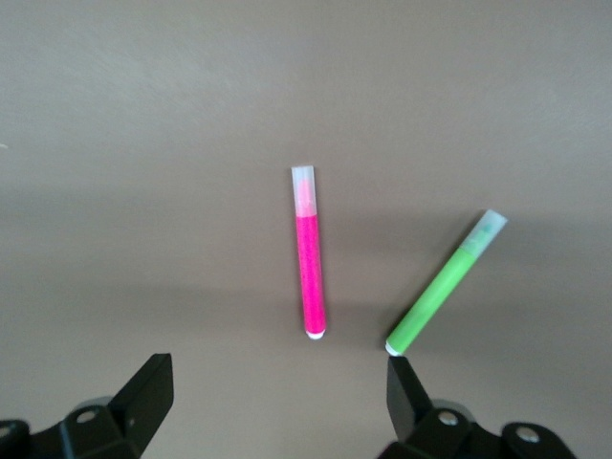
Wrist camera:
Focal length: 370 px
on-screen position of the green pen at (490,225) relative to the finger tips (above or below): Above
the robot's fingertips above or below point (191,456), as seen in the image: Above
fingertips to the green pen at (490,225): Right 143mm / up 52mm / forward 107mm
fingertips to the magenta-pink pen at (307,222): Right 11mm / up 53mm / forward 112mm
